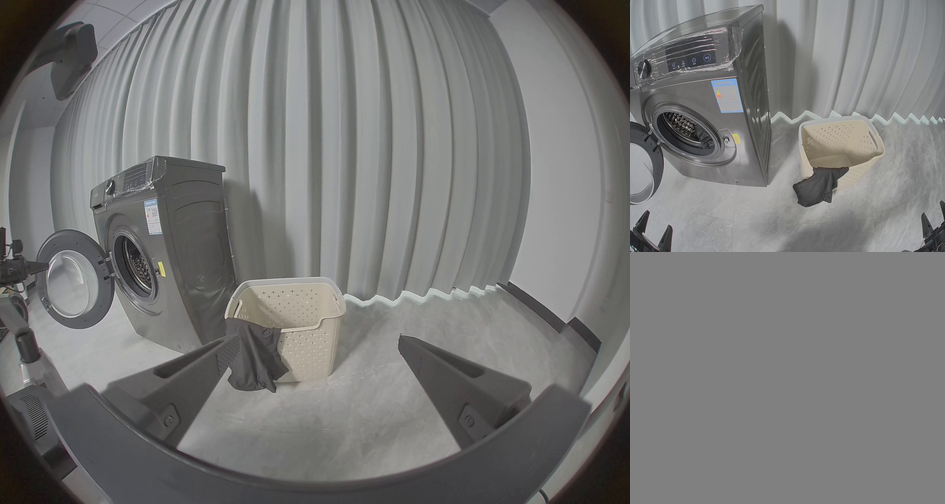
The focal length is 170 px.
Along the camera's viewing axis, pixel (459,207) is 84.9 centimeters out.
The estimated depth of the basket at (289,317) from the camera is 74.3 centimeters.
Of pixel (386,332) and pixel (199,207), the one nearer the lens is pixel (199,207).
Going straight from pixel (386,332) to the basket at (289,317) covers 53.0 centimeters.
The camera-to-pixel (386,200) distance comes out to 89.4 centimeters.
